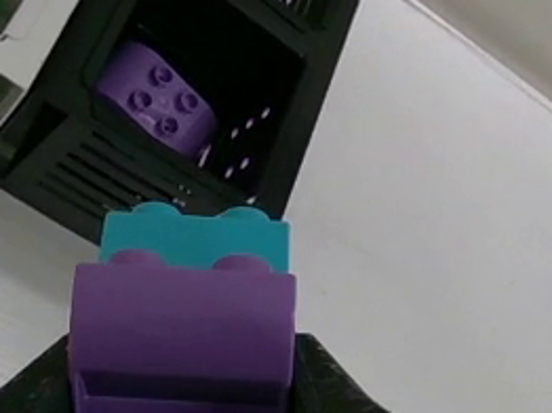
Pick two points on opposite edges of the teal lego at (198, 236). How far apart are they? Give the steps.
Physical size ≈ 3.1 cm
Endpoints: (103, 231), (288, 241)
Size in the image = √((288 − 103)² + (241 − 231)²) = 185 px
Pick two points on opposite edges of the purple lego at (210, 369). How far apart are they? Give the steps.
Physical size ≈ 3.1 cm
Endpoints: (70, 361), (288, 375)
Size in the image = √((288 − 70)² + (375 − 361)²) = 218 px
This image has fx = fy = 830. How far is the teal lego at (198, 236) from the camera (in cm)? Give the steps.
Depth = focal length × physical size / size in the image = 830 × 3.1 / 185 = 13.9 cm
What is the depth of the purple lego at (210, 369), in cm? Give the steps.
Depth = focal length × physical size / size in the image = 830 × 3.1 / 218 = 11.8 cm
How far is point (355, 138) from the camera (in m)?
0.540
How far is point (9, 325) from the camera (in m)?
0.394
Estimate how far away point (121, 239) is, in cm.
13.7
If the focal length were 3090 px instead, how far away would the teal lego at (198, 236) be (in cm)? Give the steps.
Depth = focal length × physical size / size in the image = 3090 × 3.1 / 185 = 51.8 cm
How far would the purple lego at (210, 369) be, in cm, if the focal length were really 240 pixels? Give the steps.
Depth = focal length × physical size / size in the image = 240 × 3.1 / 218 = 3.4 cm
